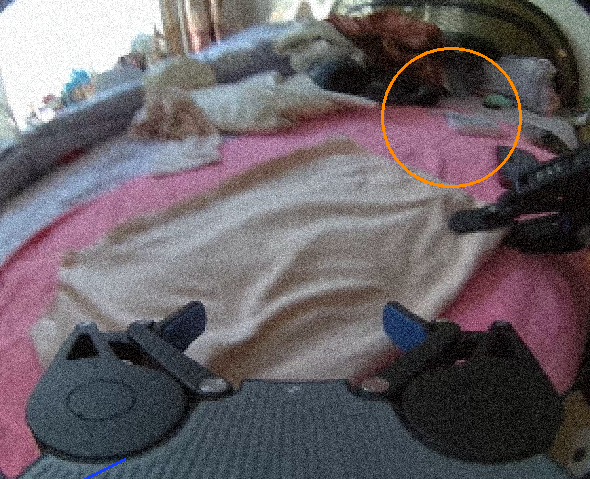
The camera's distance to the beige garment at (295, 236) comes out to 21.7 centimetres.
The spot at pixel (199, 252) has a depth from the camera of 21.4 centimetres.
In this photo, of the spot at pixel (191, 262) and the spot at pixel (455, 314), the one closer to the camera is the spot at pixel (455, 314).
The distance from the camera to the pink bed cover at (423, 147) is 35.9 centimetres.
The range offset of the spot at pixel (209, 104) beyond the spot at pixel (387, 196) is 29.7 centimetres.
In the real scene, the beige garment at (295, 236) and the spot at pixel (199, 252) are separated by 7.9 centimetres, point to point.
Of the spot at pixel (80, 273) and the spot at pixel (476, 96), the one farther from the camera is the spot at pixel (476, 96).
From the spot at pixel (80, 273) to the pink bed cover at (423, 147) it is 45.5 centimetres.
